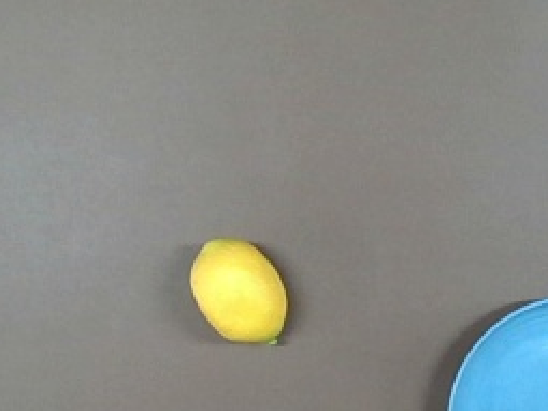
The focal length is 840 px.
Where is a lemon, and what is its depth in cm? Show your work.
Location: (235, 285)
Edge pixels: (238, 239), (238, 341)
Apparent size = 341 - 239 = 102 px
Real size ~ 7.5 cm
Distance from the camera = focal length * real size / apparent size = 840 * 7.5 / 102 = 61.8 cm
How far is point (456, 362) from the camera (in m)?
0.672
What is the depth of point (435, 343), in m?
0.672
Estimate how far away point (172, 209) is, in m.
0.664
